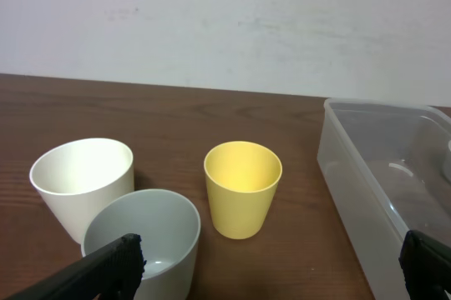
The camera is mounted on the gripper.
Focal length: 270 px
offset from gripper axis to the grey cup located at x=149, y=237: 10cm to the left, then 10cm down
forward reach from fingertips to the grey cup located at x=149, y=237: 11cm
